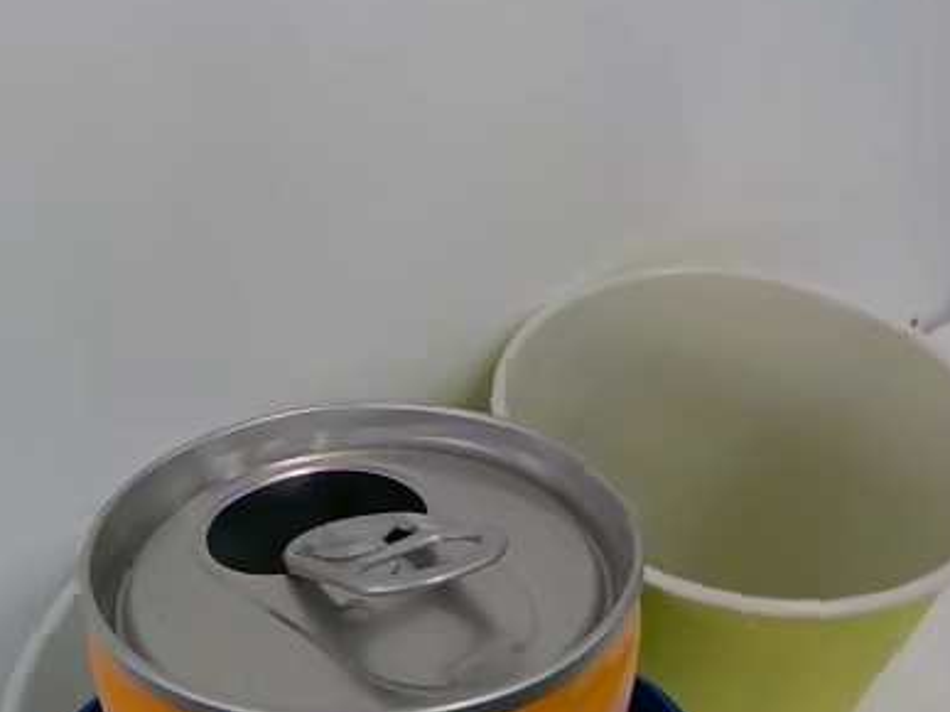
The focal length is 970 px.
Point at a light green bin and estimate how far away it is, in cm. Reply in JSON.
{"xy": [769, 529], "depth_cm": 51.0}
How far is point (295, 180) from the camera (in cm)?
34.7
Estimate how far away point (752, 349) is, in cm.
48.6
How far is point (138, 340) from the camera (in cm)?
34.0
